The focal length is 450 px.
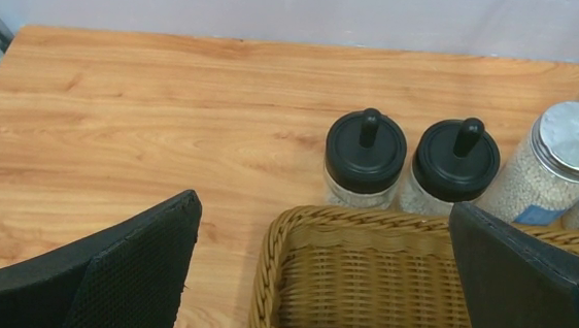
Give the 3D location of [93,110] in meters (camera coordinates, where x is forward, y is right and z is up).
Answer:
(0.499, -0.212, 0.058)

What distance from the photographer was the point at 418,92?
1.591 ft

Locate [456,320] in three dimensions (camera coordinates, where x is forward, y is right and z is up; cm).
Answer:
(36.4, 14.0, -13.1)

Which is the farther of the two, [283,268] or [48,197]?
[48,197]

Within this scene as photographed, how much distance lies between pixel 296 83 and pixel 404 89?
0.12 metres

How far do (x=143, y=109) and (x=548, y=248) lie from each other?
0.46 metres

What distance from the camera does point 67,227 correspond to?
0.44 meters

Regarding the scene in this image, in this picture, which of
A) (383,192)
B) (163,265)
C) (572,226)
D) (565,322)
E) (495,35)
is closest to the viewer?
(565,322)

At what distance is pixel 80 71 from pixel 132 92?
2.84 inches

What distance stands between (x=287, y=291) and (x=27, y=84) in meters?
0.38

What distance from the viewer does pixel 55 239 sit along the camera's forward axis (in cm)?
43.1

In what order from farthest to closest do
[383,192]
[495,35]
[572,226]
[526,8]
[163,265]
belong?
[495,35], [526,8], [572,226], [383,192], [163,265]

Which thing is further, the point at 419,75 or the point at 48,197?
the point at 419,75

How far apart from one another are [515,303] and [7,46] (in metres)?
0.66

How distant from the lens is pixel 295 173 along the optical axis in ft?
1.47

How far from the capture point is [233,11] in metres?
0.50

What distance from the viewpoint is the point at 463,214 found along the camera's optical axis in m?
0.13

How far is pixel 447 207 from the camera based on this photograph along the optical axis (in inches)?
13.35

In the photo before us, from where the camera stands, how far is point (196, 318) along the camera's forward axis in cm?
38.9

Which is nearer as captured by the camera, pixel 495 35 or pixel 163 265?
pixel 163 265

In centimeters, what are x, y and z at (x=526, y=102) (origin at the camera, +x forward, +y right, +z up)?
(46.9, 26.3, 6.8)

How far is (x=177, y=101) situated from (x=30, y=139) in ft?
0.51

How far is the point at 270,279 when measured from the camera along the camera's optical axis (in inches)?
13.23
